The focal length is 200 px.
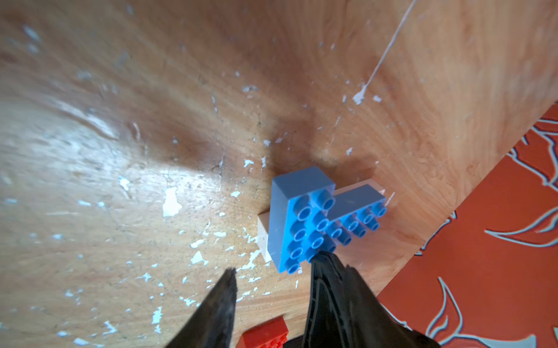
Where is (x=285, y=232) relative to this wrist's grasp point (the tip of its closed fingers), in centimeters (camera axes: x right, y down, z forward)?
(0.2, -1.6, 1.9)

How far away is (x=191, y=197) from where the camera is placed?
0.116 metres

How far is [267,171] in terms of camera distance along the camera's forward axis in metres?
0.134

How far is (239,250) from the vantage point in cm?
16.1

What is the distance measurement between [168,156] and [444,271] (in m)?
0.690

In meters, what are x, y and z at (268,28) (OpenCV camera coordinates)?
(-0.006, -0.061, 0.091)

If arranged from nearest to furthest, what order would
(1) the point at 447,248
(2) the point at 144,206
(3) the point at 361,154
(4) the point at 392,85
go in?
(2) the point at 144,206
(4) the point at 392,85
(3) the point at 361,154
(1) the point at 447,248

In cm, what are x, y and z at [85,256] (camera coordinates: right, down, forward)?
(-10.3, 4.4, 10.2)

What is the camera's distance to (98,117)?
78 millimetres

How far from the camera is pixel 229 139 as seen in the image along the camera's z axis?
4.27 inches

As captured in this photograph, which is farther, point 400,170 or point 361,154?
point 400,170

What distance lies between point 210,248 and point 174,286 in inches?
1.51

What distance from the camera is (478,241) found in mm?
488

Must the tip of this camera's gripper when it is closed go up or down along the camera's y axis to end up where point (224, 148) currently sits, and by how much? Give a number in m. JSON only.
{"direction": "up", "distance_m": 0.061}

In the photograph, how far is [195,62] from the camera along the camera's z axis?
0.084 metres

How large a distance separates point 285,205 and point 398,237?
356 mm

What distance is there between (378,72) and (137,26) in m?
0.139

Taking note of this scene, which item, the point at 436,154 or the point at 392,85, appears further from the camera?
the point at 436,154

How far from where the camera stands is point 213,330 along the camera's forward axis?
69 mm

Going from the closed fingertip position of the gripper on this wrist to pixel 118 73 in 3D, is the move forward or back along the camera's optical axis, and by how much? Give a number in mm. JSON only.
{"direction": "back", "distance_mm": 21}

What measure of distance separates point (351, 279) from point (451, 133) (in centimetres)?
26.2

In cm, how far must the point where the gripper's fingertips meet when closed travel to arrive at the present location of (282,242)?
2.4

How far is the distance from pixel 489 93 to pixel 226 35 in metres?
0.330

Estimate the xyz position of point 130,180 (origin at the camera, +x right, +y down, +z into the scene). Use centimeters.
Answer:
(-7.4, 0.5, 9.5)

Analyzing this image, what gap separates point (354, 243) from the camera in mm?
275

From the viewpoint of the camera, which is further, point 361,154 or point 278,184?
point 361,154

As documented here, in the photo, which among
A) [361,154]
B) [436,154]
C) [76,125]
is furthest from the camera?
[436,154]
